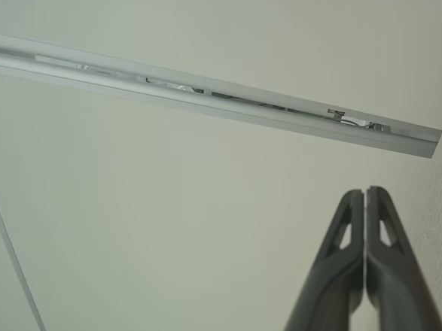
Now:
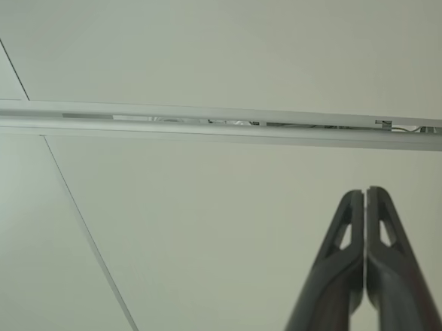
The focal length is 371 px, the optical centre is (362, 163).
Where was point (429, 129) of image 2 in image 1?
[378, 127]
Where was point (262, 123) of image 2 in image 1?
[207, 92]
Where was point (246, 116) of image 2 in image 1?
[190, 82]
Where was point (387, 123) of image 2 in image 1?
[339, 114]
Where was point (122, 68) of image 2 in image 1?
[54, 5]
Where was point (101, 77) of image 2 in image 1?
[28, 10]
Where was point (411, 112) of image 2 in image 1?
[366, 106]
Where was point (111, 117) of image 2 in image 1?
[33, 58]
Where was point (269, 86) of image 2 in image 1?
[221, 54]
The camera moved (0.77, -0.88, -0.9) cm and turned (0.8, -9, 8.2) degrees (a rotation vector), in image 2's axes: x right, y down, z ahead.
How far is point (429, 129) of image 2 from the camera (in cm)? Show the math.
Same point in image 1: (378, 127)
Lens distortion: small
With the camera's turn undone = (378, 127) rotated by (-0.8, 9, -8.2) degrees = (432, 125)
Disparity in y = 125 - 129 = -4 px, too small to triangulate
Depth by eye ~ 80.8 cm
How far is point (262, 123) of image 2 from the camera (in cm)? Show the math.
Same point in image 1: (207, 92)
Lens distortion: small
With the camera's turn undone = (207, 92) rotated by (-0.8, 9, -8.2) degrees = (264, 118)
Disparity in y = 118 - 123 = -5 px, too small to triangulate
Depth by eye ~ 81.2 cm
